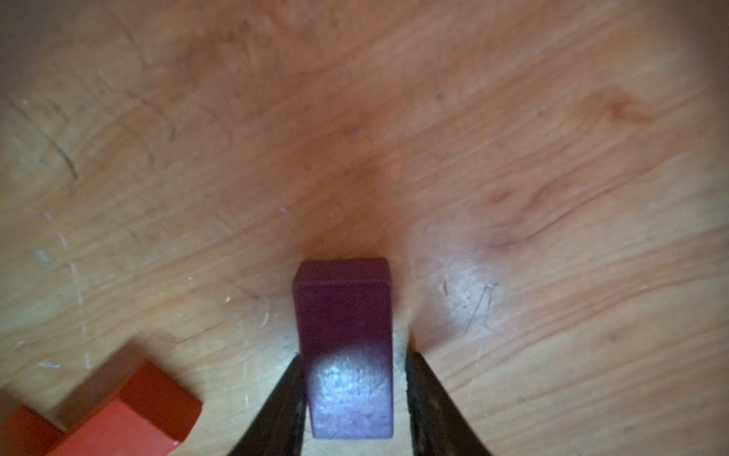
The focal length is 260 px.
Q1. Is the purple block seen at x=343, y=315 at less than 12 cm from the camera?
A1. Yes

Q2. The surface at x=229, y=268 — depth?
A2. 9.0 cm

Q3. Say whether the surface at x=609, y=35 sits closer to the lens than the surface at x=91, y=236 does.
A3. Yes

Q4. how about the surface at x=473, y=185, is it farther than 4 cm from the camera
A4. Yes

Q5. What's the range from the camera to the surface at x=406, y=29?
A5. 6.9 cm

